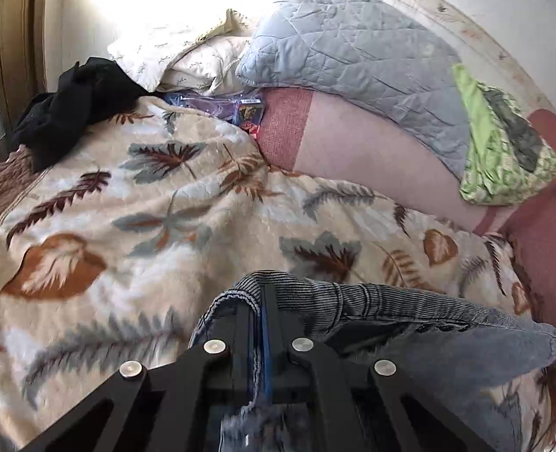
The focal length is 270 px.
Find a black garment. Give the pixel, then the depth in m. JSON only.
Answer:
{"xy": [75, 108], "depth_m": 0.378}

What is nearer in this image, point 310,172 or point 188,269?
point 188,269

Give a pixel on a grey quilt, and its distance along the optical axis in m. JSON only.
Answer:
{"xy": [362, 56], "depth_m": 0.451}

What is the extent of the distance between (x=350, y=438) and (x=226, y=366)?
0.138 feet

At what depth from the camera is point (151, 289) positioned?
0.265m

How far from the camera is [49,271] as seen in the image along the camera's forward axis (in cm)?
24.2

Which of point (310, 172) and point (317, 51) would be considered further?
point (310, 172)

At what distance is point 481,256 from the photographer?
0.599 meters

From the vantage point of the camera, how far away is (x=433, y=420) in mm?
45

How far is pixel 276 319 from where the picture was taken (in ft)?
0.302

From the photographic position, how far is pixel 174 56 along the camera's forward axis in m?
0.438

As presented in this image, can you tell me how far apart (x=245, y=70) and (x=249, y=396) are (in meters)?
0.548

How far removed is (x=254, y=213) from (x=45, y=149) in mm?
421

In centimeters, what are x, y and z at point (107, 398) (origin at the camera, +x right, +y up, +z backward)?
(-4.1, -4.4, -4.7)

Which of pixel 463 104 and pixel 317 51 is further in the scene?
pixel 463 104

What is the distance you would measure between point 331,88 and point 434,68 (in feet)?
0.963

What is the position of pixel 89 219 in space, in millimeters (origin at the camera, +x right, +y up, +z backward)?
(-271, 9, -317)

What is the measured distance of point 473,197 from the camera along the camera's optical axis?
550mm

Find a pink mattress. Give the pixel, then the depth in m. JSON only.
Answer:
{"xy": [362, 143], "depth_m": 0.563}

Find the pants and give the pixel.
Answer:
(406, 317)

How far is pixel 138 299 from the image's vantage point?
0.258m

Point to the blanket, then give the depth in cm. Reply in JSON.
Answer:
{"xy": [149, 239], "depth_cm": 33.5}
